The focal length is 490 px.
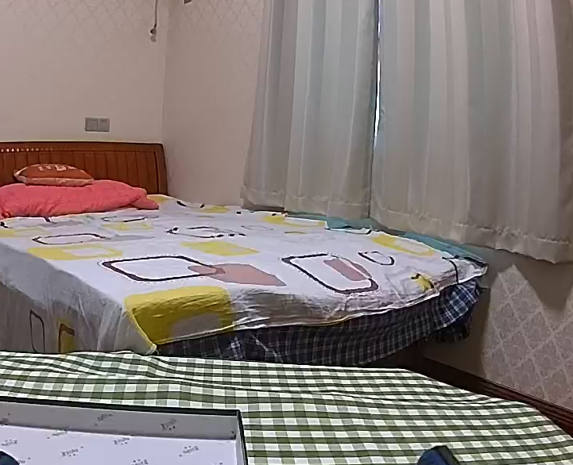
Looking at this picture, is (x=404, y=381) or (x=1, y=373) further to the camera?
(x=404, y=381)

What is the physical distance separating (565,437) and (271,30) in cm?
226.8

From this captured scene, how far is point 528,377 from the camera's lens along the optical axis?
1.662m

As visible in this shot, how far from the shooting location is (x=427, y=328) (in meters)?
1.527

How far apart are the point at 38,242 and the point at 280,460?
1.128m

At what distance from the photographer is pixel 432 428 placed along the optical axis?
561 millimetres

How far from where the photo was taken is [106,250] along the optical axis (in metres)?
1.193

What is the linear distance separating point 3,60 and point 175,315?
240.5 centimetres

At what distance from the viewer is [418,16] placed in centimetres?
186.3

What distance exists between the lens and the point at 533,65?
1527 mm

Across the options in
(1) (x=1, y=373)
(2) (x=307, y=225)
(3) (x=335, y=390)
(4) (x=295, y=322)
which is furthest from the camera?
(2) (x=307, y=225)

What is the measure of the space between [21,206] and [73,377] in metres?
1.786

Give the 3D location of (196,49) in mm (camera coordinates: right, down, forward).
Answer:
(-537, -1206, 2971)

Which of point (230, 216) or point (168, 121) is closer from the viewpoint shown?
point (230, 216)

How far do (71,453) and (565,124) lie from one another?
171.9 centimetres

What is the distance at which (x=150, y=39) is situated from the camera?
121.16 inches

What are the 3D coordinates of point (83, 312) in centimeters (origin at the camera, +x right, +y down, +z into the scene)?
(-38.1, 14.4, 85.1)

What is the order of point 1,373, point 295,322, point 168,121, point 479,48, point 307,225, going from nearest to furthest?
point 1,373 → point 295,322 → point 479,48 → point 307,225 → point 168,121

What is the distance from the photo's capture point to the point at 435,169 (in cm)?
184.3

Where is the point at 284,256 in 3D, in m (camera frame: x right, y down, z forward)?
(-0.005, 0.066, 1.336)

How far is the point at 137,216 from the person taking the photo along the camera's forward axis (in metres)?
2.171

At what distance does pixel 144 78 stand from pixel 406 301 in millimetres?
2479

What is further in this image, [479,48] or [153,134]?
[153,134]
